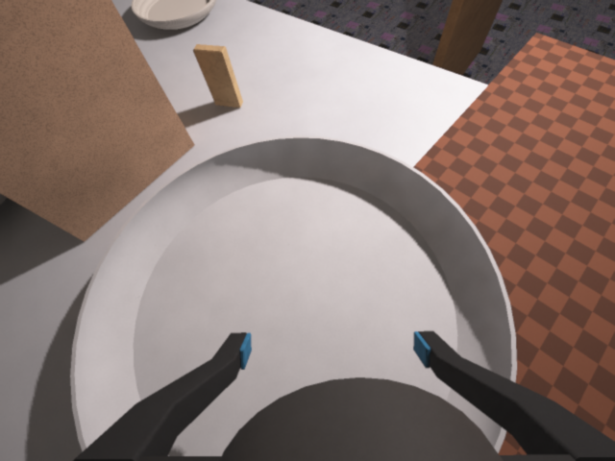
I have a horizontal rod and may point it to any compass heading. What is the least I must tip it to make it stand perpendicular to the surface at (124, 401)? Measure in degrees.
51°
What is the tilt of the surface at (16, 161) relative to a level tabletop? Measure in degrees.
90°
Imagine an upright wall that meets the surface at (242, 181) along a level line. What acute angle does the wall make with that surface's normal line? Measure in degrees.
36°
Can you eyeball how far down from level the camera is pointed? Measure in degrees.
63°
